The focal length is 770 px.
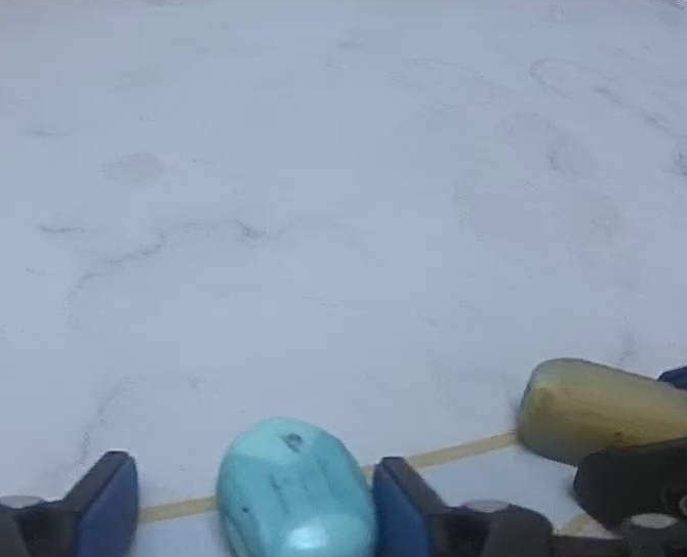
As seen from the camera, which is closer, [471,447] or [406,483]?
[406,483]

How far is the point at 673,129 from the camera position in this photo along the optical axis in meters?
0.322

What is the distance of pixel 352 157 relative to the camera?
269mm

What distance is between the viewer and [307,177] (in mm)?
258

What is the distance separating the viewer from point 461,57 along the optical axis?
34.2 cm

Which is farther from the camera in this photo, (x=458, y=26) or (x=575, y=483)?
(x=458, y=26)

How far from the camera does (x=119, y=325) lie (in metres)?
0.199

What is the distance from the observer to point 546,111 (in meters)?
0.315

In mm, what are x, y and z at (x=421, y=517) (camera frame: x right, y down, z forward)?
(13, 38, 118)

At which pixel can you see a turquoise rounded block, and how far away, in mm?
[297, 532], 141 mm

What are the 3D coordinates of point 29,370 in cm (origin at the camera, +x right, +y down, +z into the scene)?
(-8.0, 2.3, 18.4)

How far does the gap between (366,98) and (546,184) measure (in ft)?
0.262

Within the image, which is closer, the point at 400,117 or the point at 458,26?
the point at 400,117

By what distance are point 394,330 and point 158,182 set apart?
0.310 feet

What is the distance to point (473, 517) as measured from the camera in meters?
0.110

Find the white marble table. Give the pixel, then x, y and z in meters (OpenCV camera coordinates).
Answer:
(175,159), at (-0.057, -0.041, 0.257)

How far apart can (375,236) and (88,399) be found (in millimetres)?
103

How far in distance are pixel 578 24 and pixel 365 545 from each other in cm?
34.1

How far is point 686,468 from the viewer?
0.140 meters
